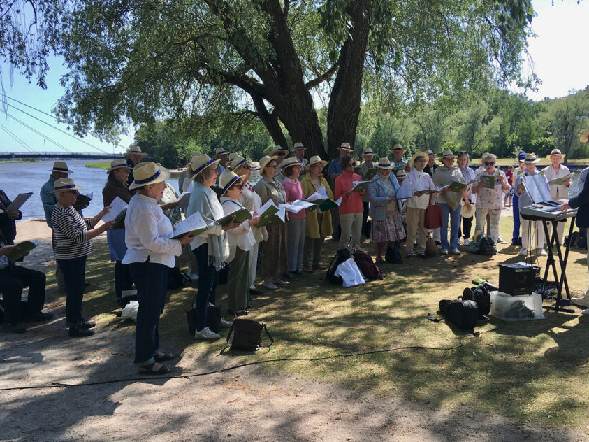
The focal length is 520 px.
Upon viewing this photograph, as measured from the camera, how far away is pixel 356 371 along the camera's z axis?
455 cm

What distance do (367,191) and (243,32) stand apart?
13.3 ft

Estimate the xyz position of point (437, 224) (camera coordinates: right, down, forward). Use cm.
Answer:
(266, 6, 958)

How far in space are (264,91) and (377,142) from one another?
47.3m

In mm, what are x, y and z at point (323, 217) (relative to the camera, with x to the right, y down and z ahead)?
(538, -57, 9433)

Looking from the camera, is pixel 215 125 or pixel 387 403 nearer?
pixel 387 403

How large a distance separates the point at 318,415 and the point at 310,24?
12.7m

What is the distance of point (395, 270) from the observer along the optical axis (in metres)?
8.75

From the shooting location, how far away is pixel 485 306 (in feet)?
19.0

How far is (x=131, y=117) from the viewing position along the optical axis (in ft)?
39.7

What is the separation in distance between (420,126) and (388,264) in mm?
50421

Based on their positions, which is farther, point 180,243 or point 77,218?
point 77,218

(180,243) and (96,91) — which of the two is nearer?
(180,243)

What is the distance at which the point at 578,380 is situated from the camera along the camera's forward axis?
13.7ft

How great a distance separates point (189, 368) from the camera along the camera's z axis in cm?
482

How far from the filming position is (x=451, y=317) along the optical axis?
5.70m

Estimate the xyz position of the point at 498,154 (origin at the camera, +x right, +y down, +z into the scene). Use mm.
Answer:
(27756, -9074, 69494)

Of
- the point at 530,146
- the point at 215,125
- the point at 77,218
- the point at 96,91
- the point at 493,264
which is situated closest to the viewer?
the point at 77,218

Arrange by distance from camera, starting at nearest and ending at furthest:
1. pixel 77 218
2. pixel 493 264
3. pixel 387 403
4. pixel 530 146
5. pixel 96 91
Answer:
pixel 387 403 < pixel 77 218 < pixel 493 264 < pixel 96 91 < pixel 530 146

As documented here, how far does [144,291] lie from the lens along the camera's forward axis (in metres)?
4.56

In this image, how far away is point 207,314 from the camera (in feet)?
18.6

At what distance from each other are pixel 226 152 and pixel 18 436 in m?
6.17

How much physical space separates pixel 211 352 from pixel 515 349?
298cm
